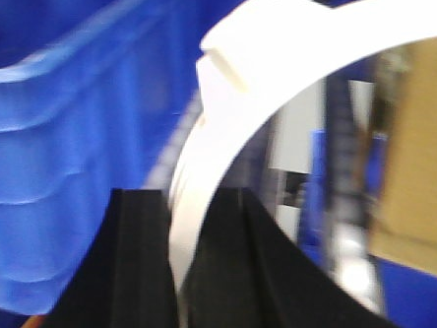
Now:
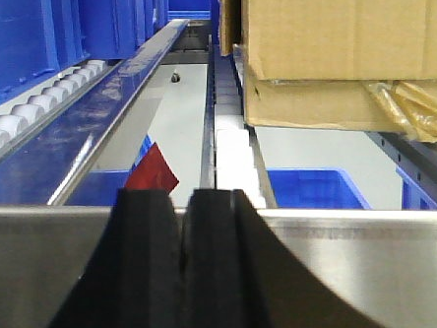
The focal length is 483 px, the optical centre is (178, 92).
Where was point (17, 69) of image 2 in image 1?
[154, 132]
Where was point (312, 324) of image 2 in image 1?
on the gripper
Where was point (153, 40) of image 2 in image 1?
hidden
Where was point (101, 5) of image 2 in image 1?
hidden
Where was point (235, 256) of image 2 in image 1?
on the gripper
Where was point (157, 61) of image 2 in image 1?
hidden
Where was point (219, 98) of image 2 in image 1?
[341, 193]
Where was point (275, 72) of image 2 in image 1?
[406, 231]
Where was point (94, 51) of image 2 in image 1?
hidden
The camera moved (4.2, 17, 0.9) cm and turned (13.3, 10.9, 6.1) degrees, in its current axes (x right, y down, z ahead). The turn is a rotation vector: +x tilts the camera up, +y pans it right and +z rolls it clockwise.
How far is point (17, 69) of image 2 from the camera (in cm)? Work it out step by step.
Match in image 1: (154, 132)
Lens distortion: small
Without the rotation = (154, 132) rotated by (-13.3, -10.9, -6.1) degrees = (67, 260)
Disparity in y = 260 - 69 = 191 px
Pixels from centre = 260 - 92 = 168 px
Depth = (focal length · move down - pixels from centre · move ahead) / disparity = (483 · 17 - 168 · 0.9) / 191 = (8211 - 151.2) / 191 = 8059.8 / 191 = 42.2 cm
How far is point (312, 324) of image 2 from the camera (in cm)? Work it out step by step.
Match in image 1: it moves with the camera, so can't triangulate
Depth ≈ 6.6 cm
